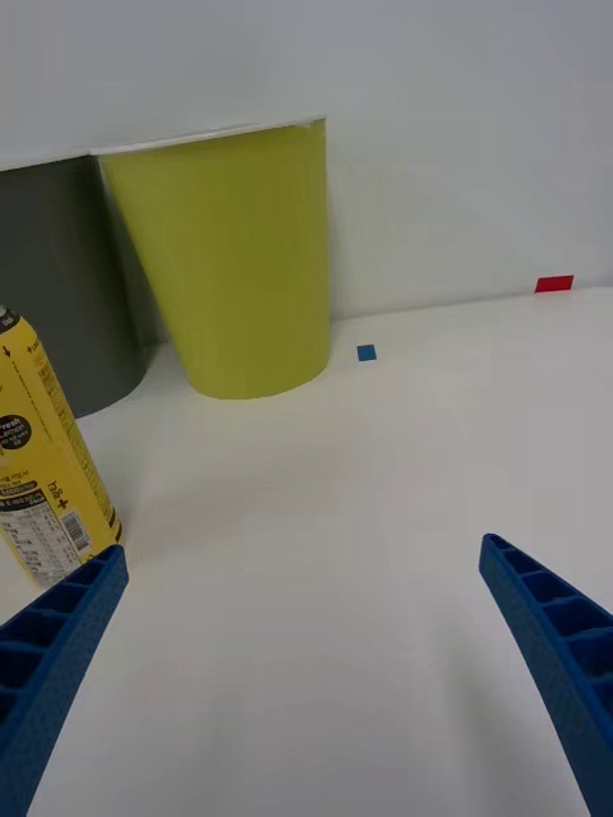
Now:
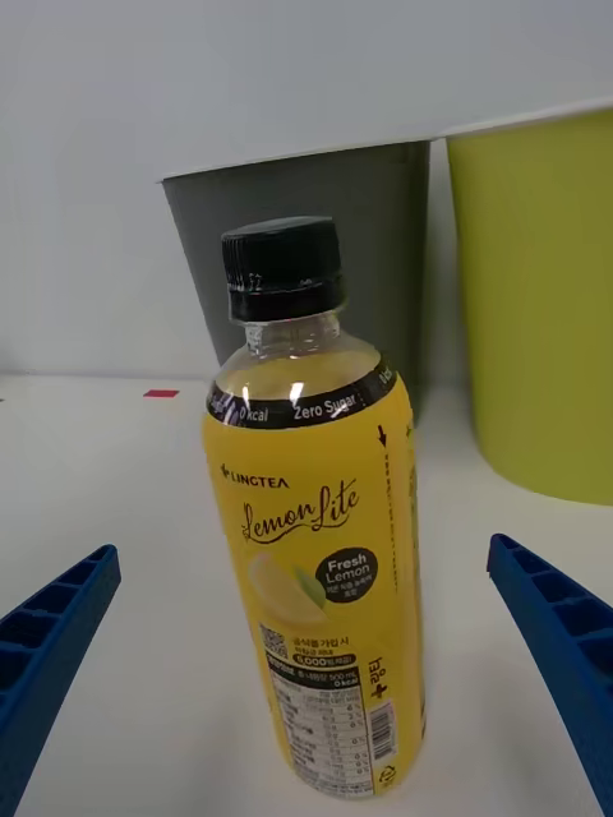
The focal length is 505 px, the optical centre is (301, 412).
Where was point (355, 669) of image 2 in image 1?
[39, 490]
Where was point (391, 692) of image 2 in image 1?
[72, 504]
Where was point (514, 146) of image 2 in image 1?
[128, 166]
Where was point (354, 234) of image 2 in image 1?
[37, 231]
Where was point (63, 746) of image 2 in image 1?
out of view
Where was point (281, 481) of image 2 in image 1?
out of view
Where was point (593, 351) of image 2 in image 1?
[218, 297]
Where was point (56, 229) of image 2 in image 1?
out of view
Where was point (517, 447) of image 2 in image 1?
[200, 371]
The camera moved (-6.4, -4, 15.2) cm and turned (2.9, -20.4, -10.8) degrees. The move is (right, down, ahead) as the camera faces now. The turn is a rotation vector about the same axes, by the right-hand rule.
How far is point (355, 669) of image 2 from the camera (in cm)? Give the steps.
Match in image 1: (39, 490)
Lens distortion: small
Corrected for the turn = (39, 490) rotated by (-2.9, 20.4, 10.8) degrees = (226, 477)
Disparity in y = 477 - 669 = -192 px
Pixels from centre = 477 - 412 = 65 px
Depth = (focal length * move down - pixels from centre * move ahead) / disparity = (505 * (-4) - 65 * 15.2) / (-192) = (-2020 - 988) / (-192) = -3008 / (-192) = 15.7 cm
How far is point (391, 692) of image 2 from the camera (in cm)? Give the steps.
Match in image 1: (72, 504)
Lens distortion: small
Corrected for the turn = (72, 504) rotated by (-2.9, 20.4, 10.8) degrees = (250, 496)
Disparity in y = 496 - 692 = -196 px
Pixels from centre = 496 - 412 = 84 px
Depth = (focal length * move down - pixels from centre * move ahead) / disparity = (505 * (-4) - 84 * 15.2) / (-196) = (-2020 - 1276.8) / (-196) = -3296.8 / (-196) = 16.8 cm
